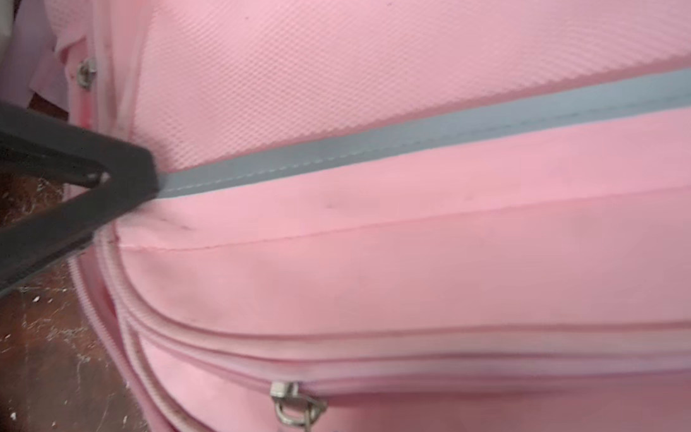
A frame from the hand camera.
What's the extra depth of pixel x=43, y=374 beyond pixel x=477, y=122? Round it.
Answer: 0.11 m
